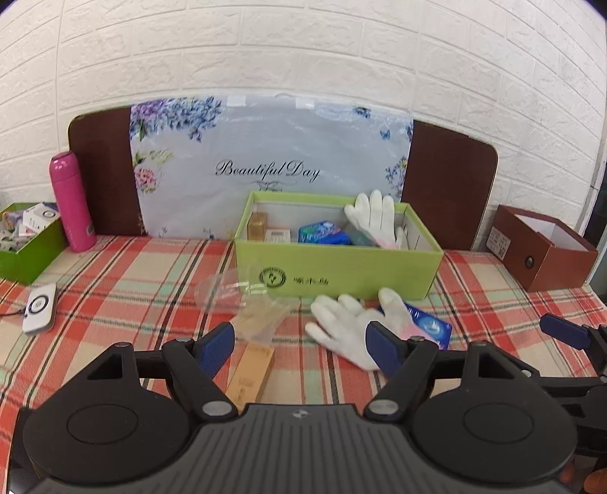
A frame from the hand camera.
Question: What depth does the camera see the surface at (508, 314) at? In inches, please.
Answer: 15.0 inches.

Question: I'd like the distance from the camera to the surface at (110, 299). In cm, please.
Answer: 34.2 centimetres.

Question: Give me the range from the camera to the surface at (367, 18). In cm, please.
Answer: 32.9 centimetres.

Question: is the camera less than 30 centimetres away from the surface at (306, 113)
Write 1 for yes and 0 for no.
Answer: 0

